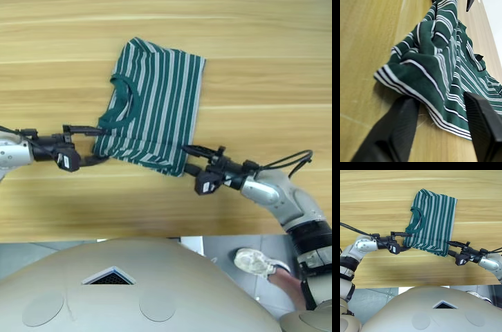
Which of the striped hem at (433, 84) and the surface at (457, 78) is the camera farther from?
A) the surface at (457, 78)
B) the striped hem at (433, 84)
A) the surface at (457, 78)
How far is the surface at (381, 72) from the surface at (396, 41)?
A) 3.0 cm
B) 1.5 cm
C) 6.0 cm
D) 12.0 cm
C) 6.0 cm
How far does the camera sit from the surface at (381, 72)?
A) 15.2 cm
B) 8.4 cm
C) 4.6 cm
B) 8.4 cm
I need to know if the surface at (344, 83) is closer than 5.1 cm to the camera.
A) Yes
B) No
B) No
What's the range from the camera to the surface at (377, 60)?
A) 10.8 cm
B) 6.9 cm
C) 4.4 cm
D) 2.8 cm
A) 10.8 cm
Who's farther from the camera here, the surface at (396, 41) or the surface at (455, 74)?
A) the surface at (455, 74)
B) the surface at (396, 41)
A) the surface at (455, 74)
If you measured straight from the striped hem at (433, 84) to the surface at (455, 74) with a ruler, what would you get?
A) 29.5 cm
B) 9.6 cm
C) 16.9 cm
B) 9.6 cm
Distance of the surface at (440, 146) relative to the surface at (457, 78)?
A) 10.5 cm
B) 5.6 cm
A) 10.5 cm
